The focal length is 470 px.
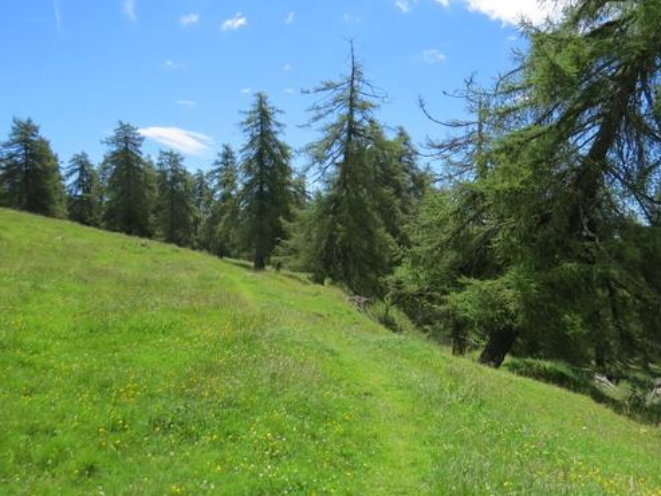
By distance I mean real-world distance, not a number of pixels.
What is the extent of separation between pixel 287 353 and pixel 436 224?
9956mm

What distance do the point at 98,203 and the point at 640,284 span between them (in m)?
76.5

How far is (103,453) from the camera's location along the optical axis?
675 centimetres

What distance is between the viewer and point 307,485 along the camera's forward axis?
6.76 meters

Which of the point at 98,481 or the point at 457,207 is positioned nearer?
the point at 98,481

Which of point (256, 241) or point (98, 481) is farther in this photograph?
point (256, 241)

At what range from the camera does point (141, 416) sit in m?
7.88

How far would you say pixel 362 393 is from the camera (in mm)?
10786

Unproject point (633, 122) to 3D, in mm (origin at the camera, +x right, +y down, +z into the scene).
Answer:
(9258, -3871, 14917)

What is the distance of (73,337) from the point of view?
10815mm

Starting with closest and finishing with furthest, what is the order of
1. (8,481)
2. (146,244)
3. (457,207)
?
(8,481) < (457,207) < (146,244)

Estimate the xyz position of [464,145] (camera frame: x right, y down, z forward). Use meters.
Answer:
(5.75, -4.45, 20.56)

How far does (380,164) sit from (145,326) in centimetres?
3333

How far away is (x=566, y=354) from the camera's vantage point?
20.9m

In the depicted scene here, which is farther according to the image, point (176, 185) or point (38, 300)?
point (176, 185)

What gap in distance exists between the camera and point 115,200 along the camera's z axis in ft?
191

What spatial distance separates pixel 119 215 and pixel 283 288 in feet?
134

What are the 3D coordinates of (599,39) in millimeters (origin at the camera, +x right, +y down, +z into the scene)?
(8125, -6329, 14532)

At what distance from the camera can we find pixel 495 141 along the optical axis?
1650cm

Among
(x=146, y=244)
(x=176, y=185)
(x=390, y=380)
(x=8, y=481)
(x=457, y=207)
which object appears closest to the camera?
(x=8, y=481)

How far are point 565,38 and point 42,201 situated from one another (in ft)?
204

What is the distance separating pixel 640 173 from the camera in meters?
15.1

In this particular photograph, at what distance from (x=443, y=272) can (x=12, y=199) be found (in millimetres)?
58424
